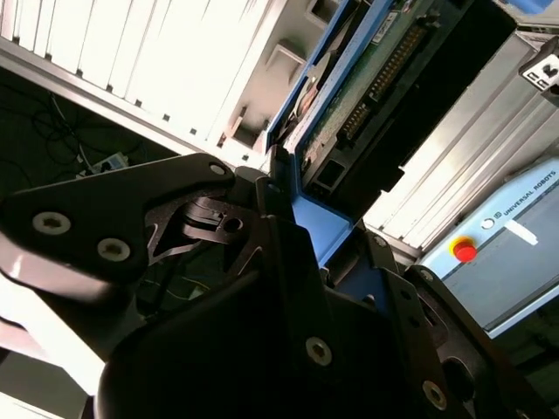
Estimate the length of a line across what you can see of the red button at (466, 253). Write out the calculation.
Actual size ≈ 3.1 cm
Edges: (457, 243), (472, 259)
Apparent size = √((472 − 457)² + (259 − 243)²) = 22 px
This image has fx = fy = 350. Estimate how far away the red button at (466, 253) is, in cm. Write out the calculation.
Distance = focal length × actual size / apparent size = 350 × 3.1 / 22 = 49.3 cm
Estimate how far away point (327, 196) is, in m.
0.128
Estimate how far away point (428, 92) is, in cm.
10.8
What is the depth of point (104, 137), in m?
1.339
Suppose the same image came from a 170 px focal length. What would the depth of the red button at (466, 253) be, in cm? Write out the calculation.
Distance = focal length × actual size / apparent size = 170 × 3.1 / 22 = 24.0 cm
